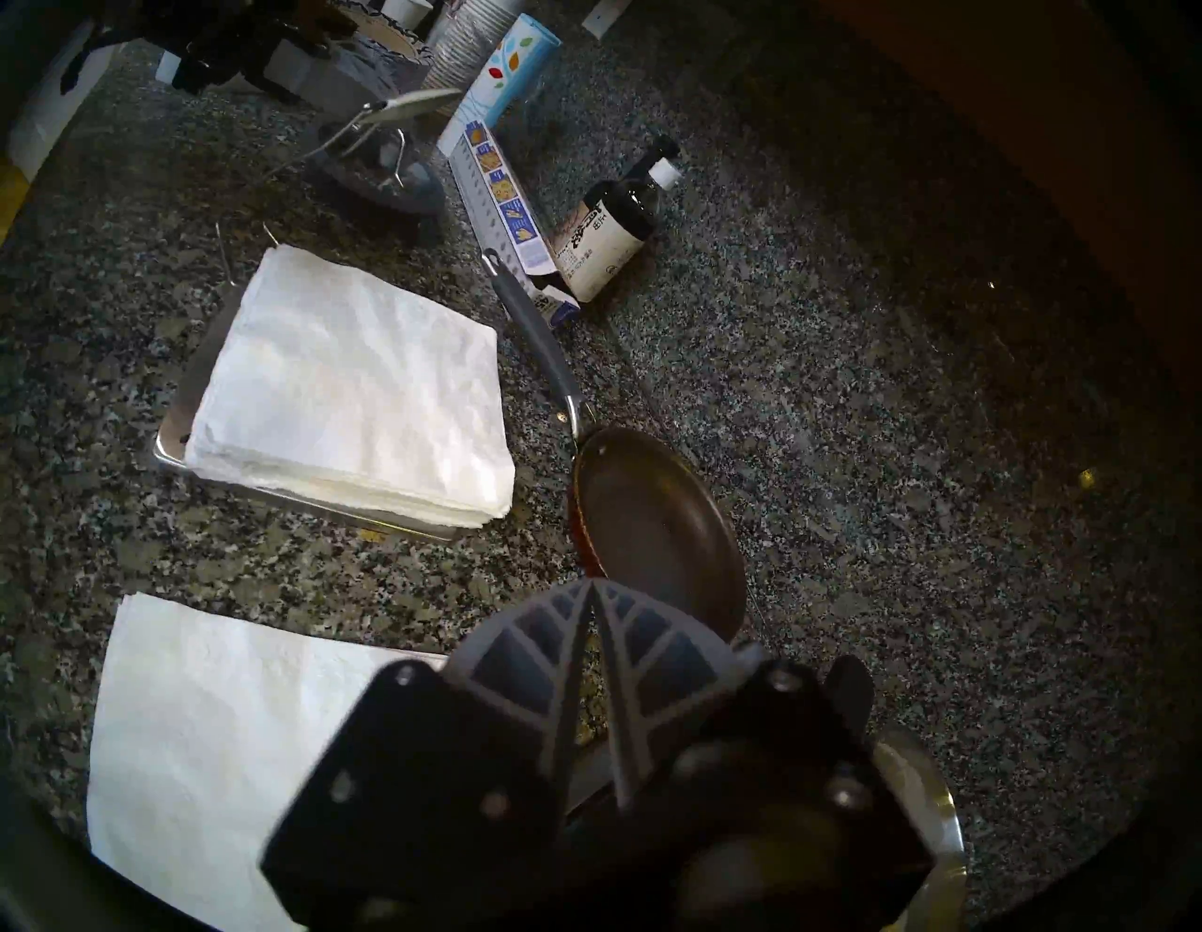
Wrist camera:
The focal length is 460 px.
Which image direction, right or left, takes a centred tool away from the white napkin at x=352, y=393?
A: right B: left
A
Would pulling the white napkin at x=352, y=393 to the left bring it closer to the centre of the photo?
A: no B: yes
A
